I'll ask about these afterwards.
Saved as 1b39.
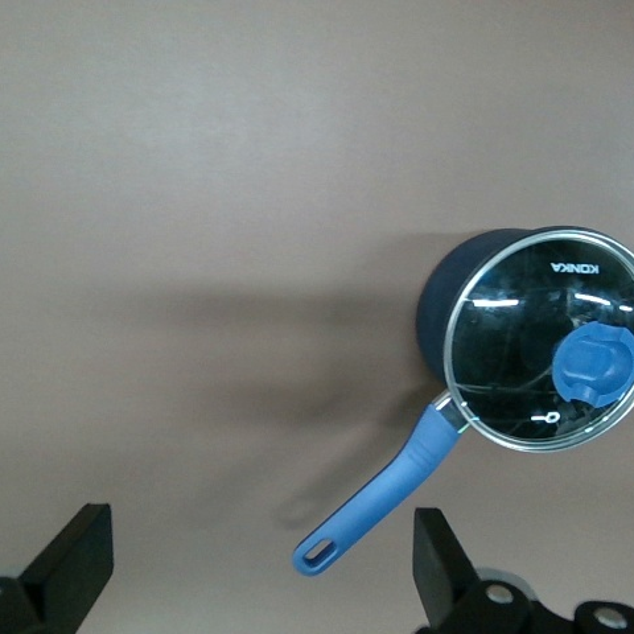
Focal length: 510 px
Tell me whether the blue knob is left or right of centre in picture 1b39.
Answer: right
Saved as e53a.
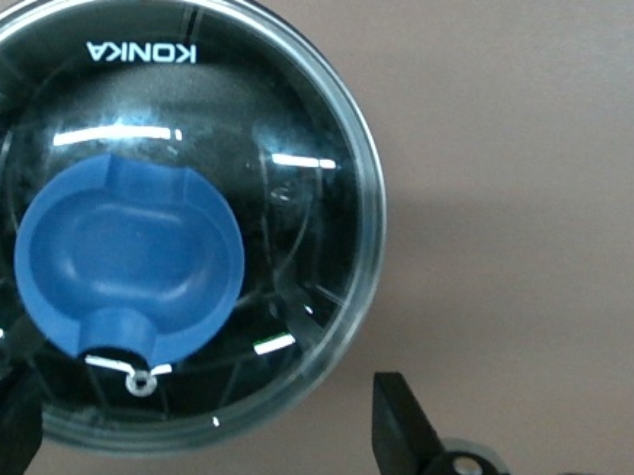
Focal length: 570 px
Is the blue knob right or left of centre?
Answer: left
